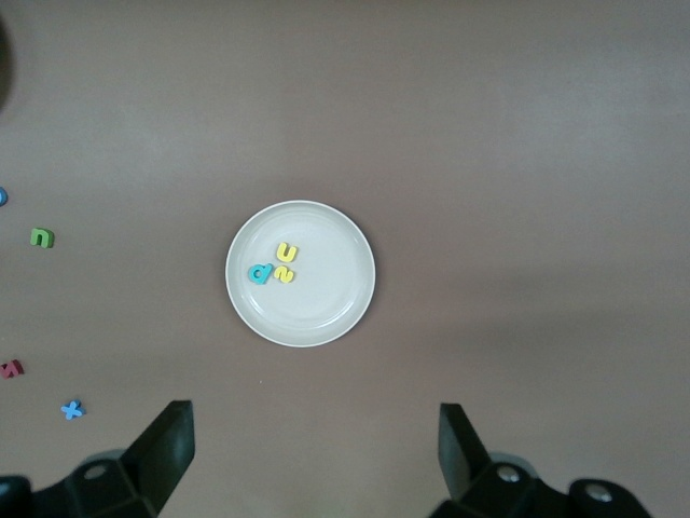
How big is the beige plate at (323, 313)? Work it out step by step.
True span ≈ 19.9 cm
Edges: (225, 273), (375, 273)
Span in pixels = 375 − 225 = 150 px
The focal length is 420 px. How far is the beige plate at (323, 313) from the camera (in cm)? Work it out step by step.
Distance = focal length × true span ÷ span in pixels = 420 × 19.9 ÷ 150 = 55.7 cm
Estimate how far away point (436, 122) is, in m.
0.548
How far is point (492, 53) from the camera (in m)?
0.535
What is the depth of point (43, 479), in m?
0.627
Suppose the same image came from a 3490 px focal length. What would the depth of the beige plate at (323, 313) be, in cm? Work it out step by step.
Distance = focal length × true span ÷ span in pixels = 3490 × 19.9 ÷ 150 = 463.0 cm
